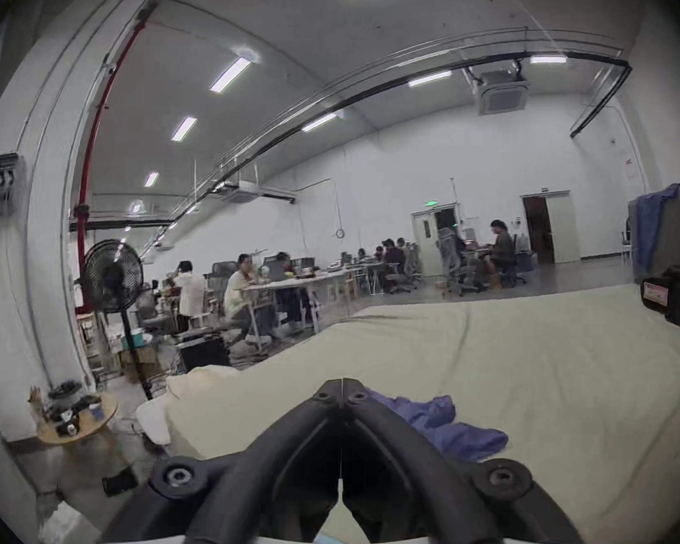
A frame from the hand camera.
What's the distance from my viewpoint to the surface at column 181, row 184? (Unit: centimeters)

That's 775 centimeters.

What's the straight distance from the surface at column 188, row 306 over to the surface at column 226, row 241? (Unit: centimeters)

About 766 centimeters apart.

i need the depth for the surface at column 465, row 285
(Unit: centimeters)

Around 390 centimeters.

